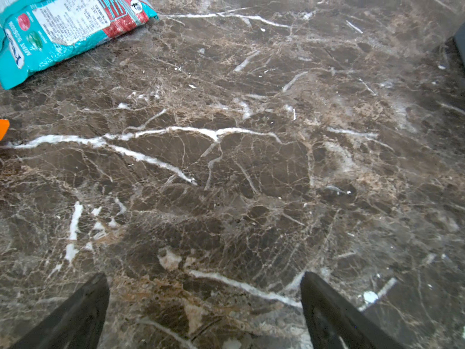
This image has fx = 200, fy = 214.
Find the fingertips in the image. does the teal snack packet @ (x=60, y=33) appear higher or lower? higher
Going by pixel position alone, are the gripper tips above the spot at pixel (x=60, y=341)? yes
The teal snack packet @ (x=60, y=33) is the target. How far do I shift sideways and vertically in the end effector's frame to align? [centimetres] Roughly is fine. left by 14 cm; up by 12 cm
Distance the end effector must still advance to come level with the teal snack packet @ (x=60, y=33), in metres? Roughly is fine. around 0.16 m
